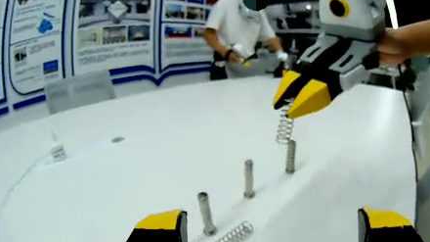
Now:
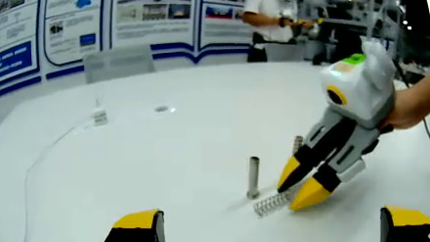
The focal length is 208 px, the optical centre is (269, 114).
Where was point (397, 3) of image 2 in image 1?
hidden
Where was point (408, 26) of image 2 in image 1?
hidden
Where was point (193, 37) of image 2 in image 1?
[154, 59]
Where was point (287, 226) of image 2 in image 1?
out of view
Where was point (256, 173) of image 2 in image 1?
[210, 209]
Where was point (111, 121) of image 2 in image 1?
[70, 156]
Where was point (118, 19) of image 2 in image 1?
[79, 43]
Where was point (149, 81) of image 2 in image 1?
[108, 109]
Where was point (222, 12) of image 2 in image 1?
[181, 31]
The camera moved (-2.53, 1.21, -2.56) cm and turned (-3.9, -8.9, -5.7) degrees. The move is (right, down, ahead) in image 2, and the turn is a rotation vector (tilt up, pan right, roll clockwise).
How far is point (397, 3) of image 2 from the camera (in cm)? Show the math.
Same point in image 1: hidden, so can't triangulate
Depth by eye ≈ 252.2 cm
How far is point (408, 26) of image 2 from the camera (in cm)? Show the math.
Same point in image 1: hidden, so can't triangulate
Depth by eye ≈ 334.8 cm
